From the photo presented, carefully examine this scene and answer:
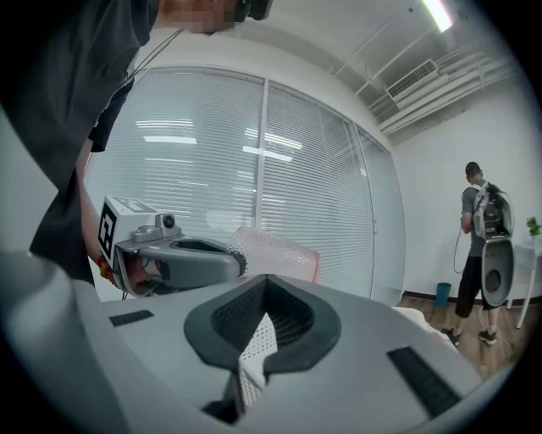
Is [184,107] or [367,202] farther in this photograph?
[367,202]

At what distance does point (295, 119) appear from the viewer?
857 millimetres

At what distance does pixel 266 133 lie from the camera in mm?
741

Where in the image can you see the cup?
[275, 251]

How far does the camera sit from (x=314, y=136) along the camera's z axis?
0.893 meters

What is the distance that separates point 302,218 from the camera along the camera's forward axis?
2.409 ft

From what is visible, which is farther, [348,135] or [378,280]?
[348,135]

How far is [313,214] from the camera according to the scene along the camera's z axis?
2.514ft

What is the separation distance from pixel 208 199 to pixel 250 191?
0.691 ft

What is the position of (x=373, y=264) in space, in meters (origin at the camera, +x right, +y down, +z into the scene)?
(0.939, 0.459, 0.935)

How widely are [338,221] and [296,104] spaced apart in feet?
3.407

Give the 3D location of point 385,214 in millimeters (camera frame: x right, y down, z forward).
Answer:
(1267, 5, 1118)

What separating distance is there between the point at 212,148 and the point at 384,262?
1.758m

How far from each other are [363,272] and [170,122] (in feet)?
5.738

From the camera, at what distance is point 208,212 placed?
57.2cm

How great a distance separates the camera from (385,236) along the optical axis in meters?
1.066

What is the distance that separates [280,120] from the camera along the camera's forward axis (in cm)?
80.2

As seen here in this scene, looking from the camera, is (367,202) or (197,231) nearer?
(197,231)
